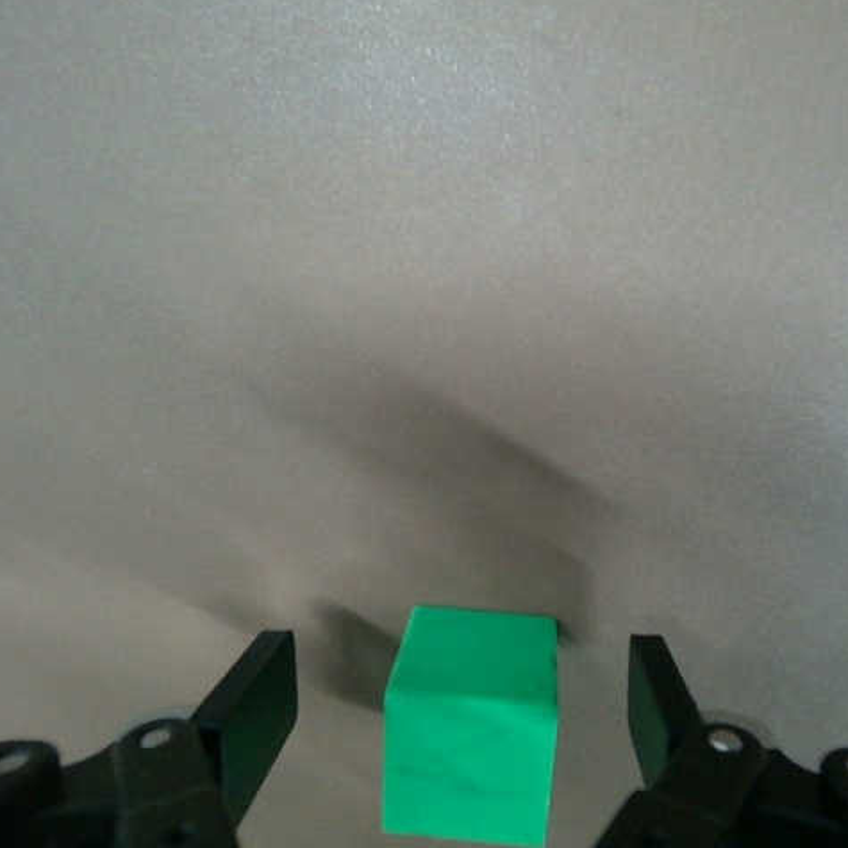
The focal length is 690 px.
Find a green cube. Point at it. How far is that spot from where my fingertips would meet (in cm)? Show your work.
Where the fingertips would meet: pixel (461, 688), depth ≈ 16.4 cm
Green cube: pixel (470, 697), depth ≈ 12.7 cm
Forward = object depth - fingertip depth = 12.7 - 16.4 = -3.7 cm
Right of the fingertips ≈ 0.4 cm
Down from the fingertips ≈ -1.3 cm
Total distance = sqrt(forward^2 + right^2 + down^2) = sqrt((-3.7)^2 + 0.4^2 + (-1.3)^2) = 3.9 cm
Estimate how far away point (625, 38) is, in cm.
12.9
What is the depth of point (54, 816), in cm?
10.0
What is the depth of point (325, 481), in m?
0.154
